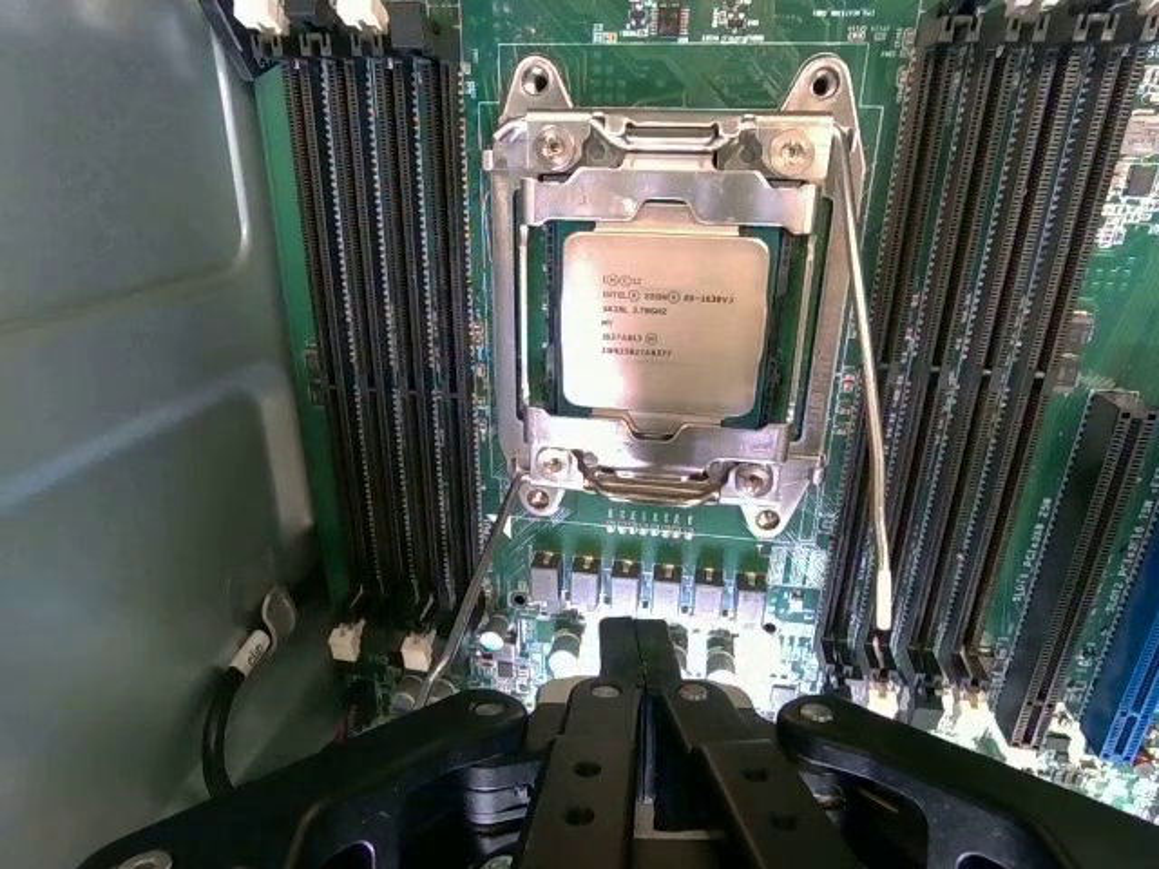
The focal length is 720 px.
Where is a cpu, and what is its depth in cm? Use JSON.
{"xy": [663, 321], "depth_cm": 15.2}
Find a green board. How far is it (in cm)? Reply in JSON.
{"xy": [544, 38], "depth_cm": 14.2}
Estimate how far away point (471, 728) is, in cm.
9.8
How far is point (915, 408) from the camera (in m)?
0.154
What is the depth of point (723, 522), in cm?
17.6
